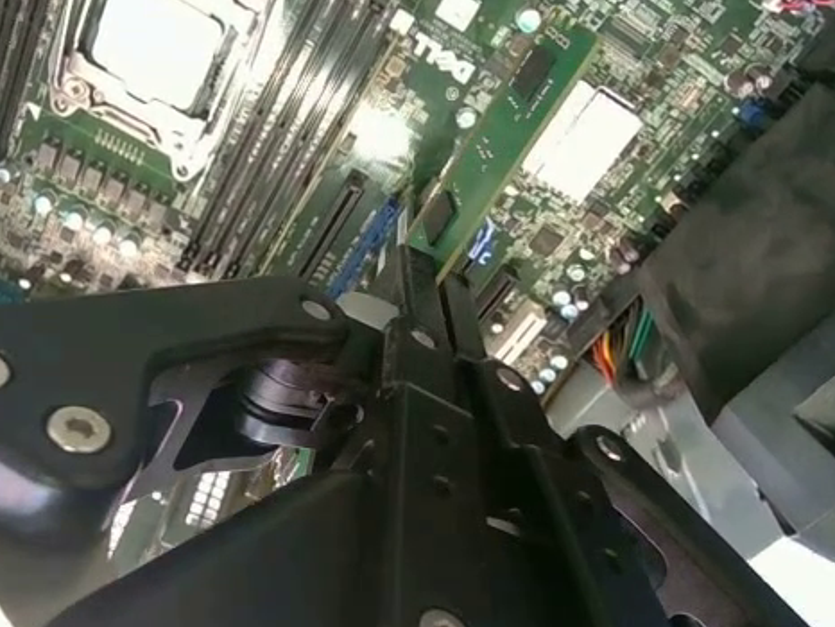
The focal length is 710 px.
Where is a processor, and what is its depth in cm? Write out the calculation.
Location: (153, 38)
Edge pixels: (100, 16), (207, 74)
Size in the image = √((207 − 100)² + (74 − 16)²) = 122 px
Physical size ≈ 4.5 cm
Depth = focal length × physical size / size in the image = 710 × 4.5 / 122 = 26.2 cm
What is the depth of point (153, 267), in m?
0.339
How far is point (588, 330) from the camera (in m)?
0.321
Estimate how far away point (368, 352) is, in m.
0.128
